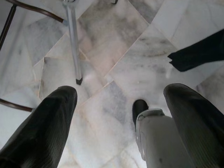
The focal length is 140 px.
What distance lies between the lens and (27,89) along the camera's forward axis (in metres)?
0.693

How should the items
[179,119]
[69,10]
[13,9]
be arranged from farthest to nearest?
[13,9]
[69,10]
[179,119]

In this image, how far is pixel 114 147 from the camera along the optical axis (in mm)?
608

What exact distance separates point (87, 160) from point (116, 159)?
126mm

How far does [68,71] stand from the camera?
0.677 metres

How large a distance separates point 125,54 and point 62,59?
0.305 m

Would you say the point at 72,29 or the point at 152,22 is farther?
the point at 152,22

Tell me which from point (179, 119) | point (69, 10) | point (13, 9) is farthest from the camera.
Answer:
point (13, 9)

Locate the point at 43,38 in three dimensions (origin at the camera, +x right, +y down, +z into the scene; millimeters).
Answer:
(-359, -227, 721)

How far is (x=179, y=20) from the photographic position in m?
0.655

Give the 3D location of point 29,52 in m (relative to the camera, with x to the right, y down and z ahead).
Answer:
(-0.431, -0.158, 0.721)

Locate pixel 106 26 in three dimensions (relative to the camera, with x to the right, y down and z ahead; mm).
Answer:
(-34, -275, 686)

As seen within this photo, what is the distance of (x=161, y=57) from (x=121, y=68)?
0.613 feet

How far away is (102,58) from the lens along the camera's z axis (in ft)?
2.190

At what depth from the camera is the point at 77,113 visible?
645 mm

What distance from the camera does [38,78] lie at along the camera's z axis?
0.693 meters

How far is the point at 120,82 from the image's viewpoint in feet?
2.109

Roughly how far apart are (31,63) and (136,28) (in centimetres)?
54.7

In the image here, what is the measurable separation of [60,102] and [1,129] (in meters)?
0.819

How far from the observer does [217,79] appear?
60.2 centimetres

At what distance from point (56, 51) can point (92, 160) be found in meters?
0.537

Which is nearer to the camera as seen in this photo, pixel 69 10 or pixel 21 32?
pixel 69 10
